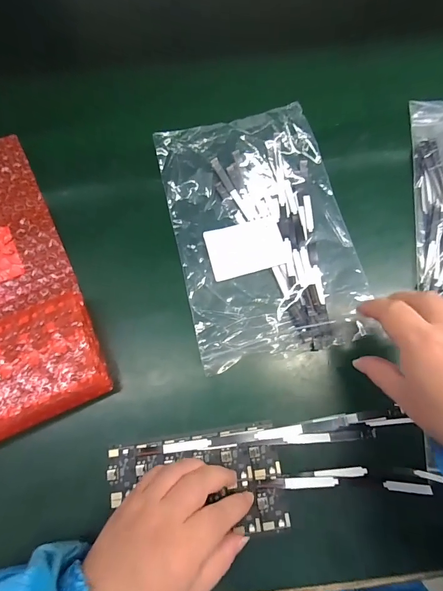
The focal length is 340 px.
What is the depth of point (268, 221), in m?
0.304
